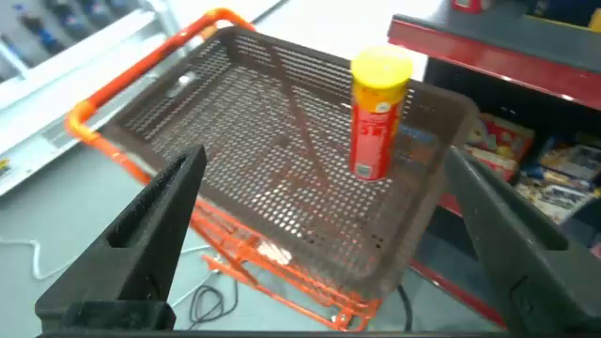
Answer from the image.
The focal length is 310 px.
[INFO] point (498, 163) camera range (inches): 26.6
